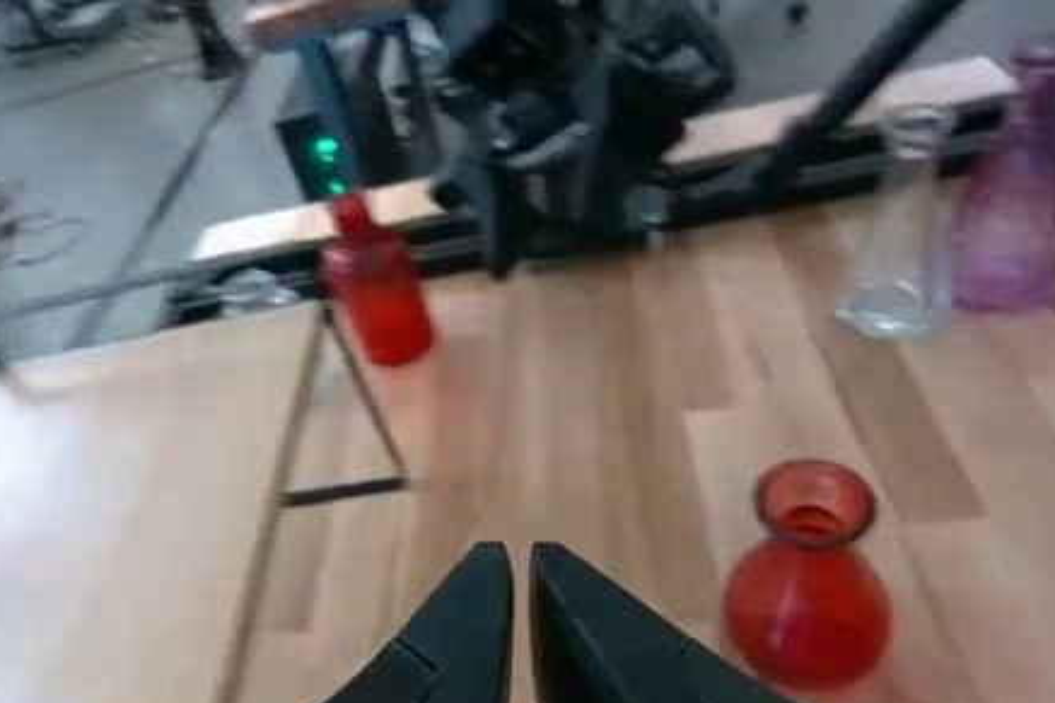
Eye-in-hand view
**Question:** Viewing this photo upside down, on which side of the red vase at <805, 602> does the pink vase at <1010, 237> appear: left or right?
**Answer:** left

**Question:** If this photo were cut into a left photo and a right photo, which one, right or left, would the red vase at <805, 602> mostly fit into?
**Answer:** right

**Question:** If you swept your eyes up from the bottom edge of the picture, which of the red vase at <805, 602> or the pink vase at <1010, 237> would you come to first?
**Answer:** the red vase

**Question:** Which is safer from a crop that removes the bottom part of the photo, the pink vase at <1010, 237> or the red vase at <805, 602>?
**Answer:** the pink vase

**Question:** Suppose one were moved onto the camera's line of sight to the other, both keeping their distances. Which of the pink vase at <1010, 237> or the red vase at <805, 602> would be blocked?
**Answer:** the pink vase

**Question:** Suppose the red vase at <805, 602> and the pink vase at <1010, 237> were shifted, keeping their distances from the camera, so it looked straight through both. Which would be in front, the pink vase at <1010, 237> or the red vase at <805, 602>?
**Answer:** the red vase

